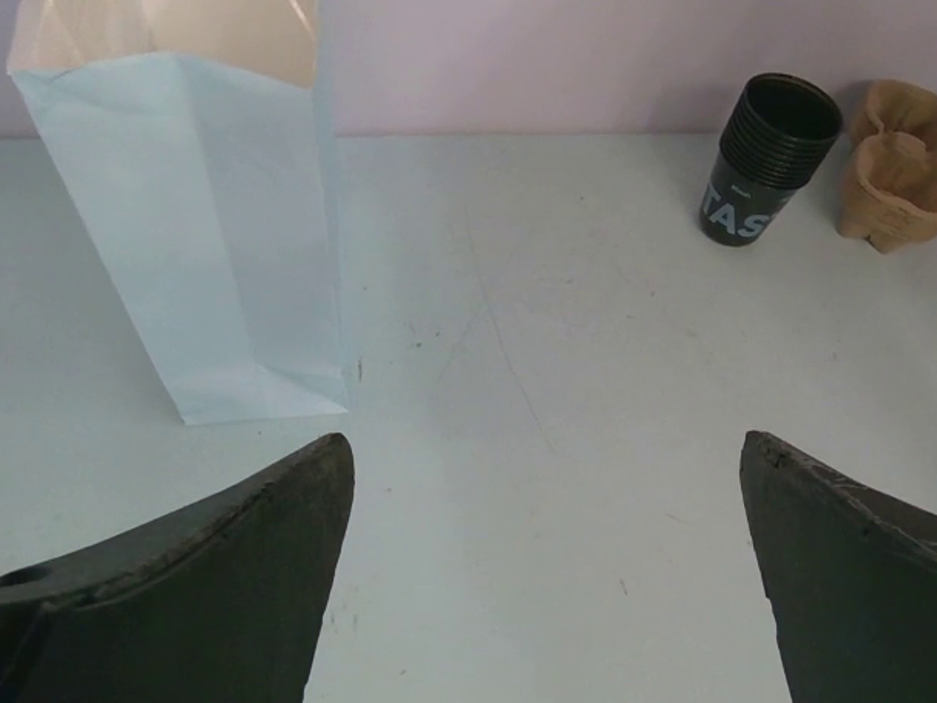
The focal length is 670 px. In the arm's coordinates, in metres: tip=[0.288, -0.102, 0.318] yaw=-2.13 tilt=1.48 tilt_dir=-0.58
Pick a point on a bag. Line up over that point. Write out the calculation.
Bag: pixel (175, 87)
Going straight down, the gripper lands at: (458, 682)
Gap right in the picture ≈ -0.143 m
Gap up in the picture ≈ 0.174 m
Picture right, in the arm's axes = (cos(yaw), sin(yaw)) = (cos(-2.13), sin(-2.13)) = (-0.531, -0.848)
Picture up, in the arm's axes = (-sin(yaw), cos(yaw)) = (0.848, -0.531)
Move = gap right × picture right + gap up × picture up = -0.143 × (-0.531, -0.848) + 0.174 × (0.848, -0.531) = (0.223, 0.029) m
Target = tip + move = (0.288, -0.102) + (0.223, 0.029) = (0.511, -0.073) m
Length of the move = √(0.223² + 0.029²) = 0.225 m
Lined up before the move (within 0.02 m)? 0.225 ≥ 0.02, so no
